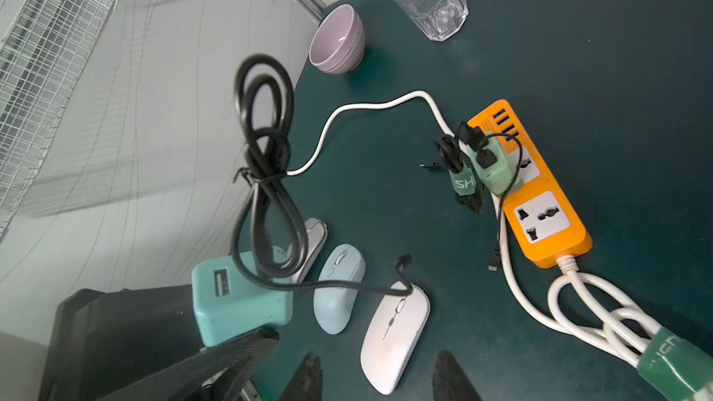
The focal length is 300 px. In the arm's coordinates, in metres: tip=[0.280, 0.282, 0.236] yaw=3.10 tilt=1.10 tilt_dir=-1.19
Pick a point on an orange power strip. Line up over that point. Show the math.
Orange power strip: at (542, 214)
Spot straight below the gripper: (544, 373)
Error right in the picture ≈ 0.032 m
Error up in the picture ≈ 0.114 m
Picture right, in the arm's axes = (cos(yaw), sin(yaw)) = (cos(3.10), sin(3.10)) = (-0.999, 0.042)
Picture up, in the arm's axes = (-sin(yaw), cos(yaw)) = (-0.042, -0.999)
Move = error right × picture right + error up × picture up = 0.032 × (-0.999, 0.042) + 0.114 × (-0.042, -0.999) = (-0.037, -0.113) m
Target = tip + move = (0.280, 0.282) + (-0.037, -0.113) = (0.243, 0.169) m
Distance to move = √((-0.037)² + (-0.113)²) = 0.119 m
Lined up to begin with (within 0.02 m)? 0.119 ≥ 0.02, so no
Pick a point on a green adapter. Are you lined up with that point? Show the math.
Green adapter: at (493, 170)
Spot straight below the gripper: (544, 373)
Error right in the picture ≈ 0.012 m, after correcting for the viewing angle (in raw pixels, the point is left of the landing spot)
Error up in the picture ≈ 0.140 m
Picture right, in the arm's axes = (cos(yaw), sin(yaw)) = (cos(3.10), sin(3.10)) = (-0.999, 0.042)
Picture up, in the arm's axes = (-sin(yaw), cos(yaw)) = (-0.042, -0.999)
Move = error right × picture right + error up × picture up = 0.012 × (-0.999, 0.042) + 0.140 × (-0.042, -0.999) = (-0.018, -0.139) m
Target = tip + move = (0.280, 0.282) + (-0.018, -0.139) = (0.262, 0.143) m
Distance to move = √((-0.018)² + (-0.139)²) = 0.140 m
Lined up (within 0.02 m)? 0.140 ≥ 0.02, so no
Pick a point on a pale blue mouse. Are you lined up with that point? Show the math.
Pale blue mouse: at (336, 310)
Spot straight below the gripper: (544, 373)
Error right in the picture ≈ -0.220 m
Error up in the picture ≈ 0.064 m
Picture right, in the arm's axes = (cos(yaw), sin(yaw)) = (cos(3.10), sin(3.10)) = (-0.999, 0.042)
Picture up, in the arm's axes = (-sin(yaw), cos(yaw)) = (-0.042, -0.999)
Move = error right × picture right + error up × picture up = -0.220 × (-0.999, 0.042) + 0.064 × (-0.042, -0.999) = (0.217, -0.073) m
Target = tip + move = (0.280, 0.282) + (0.217, -0.073) = (0.497, 0.209) m
Distance to move = √(0.217² + (-0.073)²) = 0.229 m
Lined up (within 0.02 m)? 0.229 ≥ 0.02, so no
